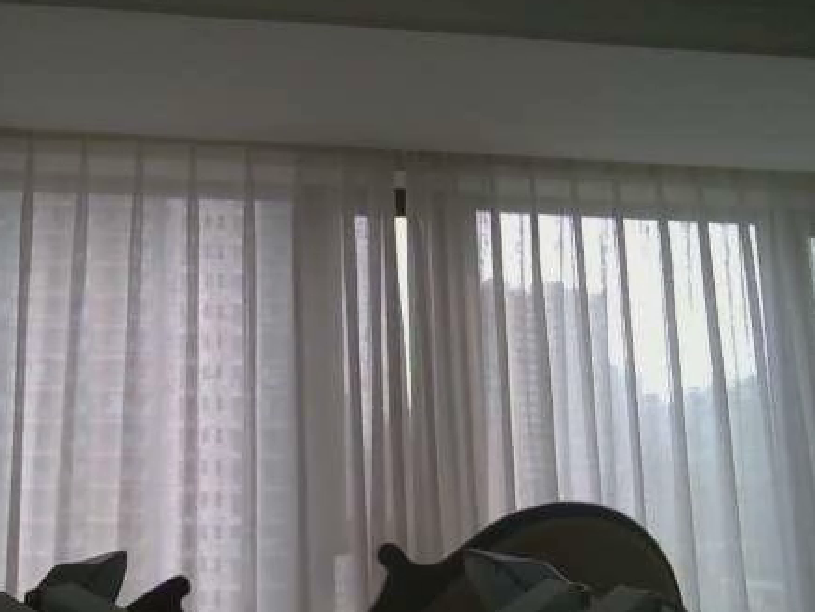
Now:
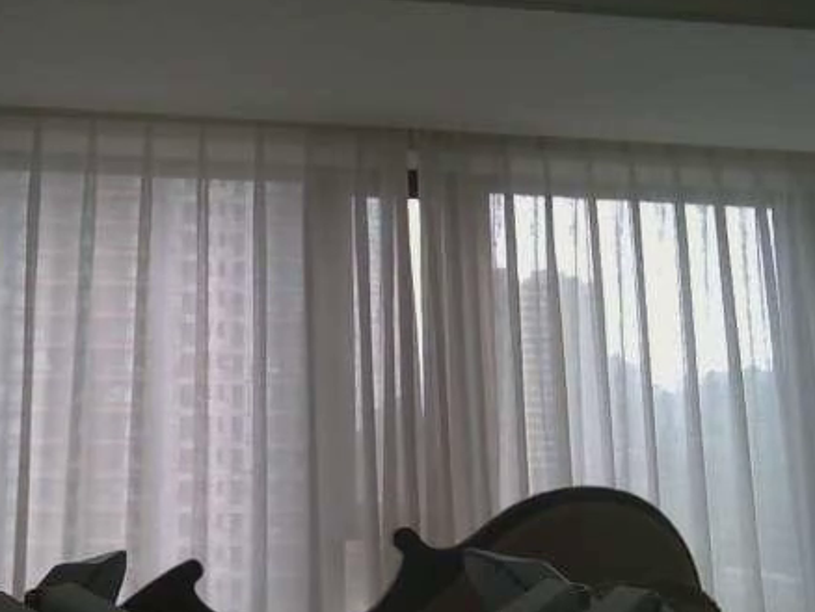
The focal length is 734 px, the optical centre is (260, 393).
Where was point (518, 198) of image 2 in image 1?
[504, 215]
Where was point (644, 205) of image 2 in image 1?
[629, 222]
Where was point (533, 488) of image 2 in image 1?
[519, 503]
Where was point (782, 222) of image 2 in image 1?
[765, 238]
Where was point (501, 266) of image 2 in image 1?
[488, 283]
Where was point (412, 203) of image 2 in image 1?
[399, 221]
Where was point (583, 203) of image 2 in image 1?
[568, 221]
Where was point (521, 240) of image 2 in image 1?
[508, 258]
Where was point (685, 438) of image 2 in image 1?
[671, 452]
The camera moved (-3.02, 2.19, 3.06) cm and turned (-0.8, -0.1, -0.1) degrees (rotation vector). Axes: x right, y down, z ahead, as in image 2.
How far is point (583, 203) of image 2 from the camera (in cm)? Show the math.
In image 1: (568, 221)
Lens distortion: small
Without the rotation = (568, 221) rotated by (0.8, 0.1, 0.1) degrees = (571, 211)
Shift in x = 571 − 583 = -12 px
Pixels from centre = 571 − 260 = 311 px
Depth = (focal length × move right − pixels from centre × move ahead) / shift = (734 × (-3.02) − 311 × 3.06) / (-12) = (-2216.68 − 951.66) / (-12) = -3168.34 / (-12) = 264.0 cm
